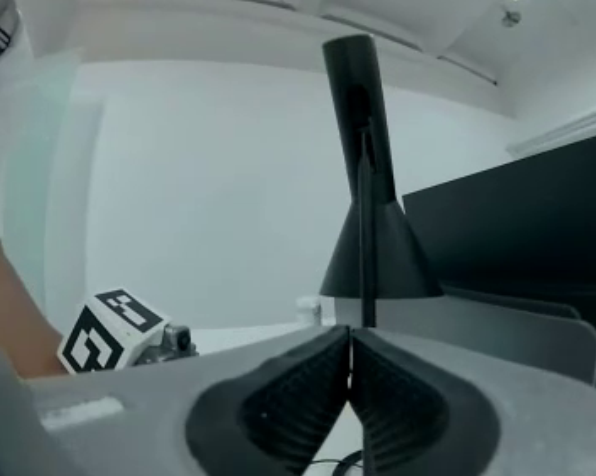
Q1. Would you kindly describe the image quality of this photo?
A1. The photo is rather soft and slightly blurry, with a cool, bluish-green tint.

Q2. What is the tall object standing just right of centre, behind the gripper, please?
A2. It looks like a dark desk lamp with a cone-shaped shade.

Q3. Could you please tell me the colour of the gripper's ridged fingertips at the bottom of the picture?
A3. Black

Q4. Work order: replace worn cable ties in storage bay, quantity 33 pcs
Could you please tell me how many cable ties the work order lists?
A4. 33 pcs

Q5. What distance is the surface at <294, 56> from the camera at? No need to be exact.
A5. About 2.1 metres

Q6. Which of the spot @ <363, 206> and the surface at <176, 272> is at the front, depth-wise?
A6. The spot @ <363, 206>

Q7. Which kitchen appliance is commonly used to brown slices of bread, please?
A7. A toaster

